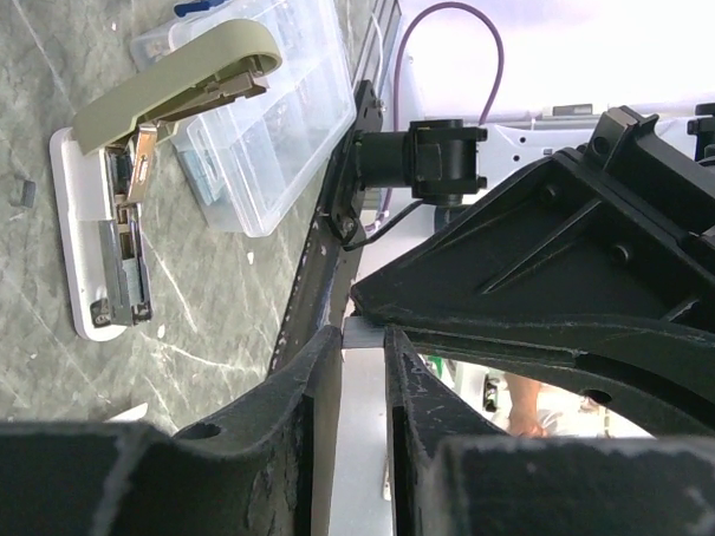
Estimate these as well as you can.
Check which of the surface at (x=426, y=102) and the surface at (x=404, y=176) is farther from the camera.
the surface at (x=426, y=102)

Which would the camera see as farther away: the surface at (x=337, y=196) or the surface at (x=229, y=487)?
the surface at (x=337, y=196)

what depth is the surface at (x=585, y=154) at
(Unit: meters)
0.162 m

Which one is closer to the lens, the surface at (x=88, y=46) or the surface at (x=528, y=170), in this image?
the surface at (x=528, y=170)

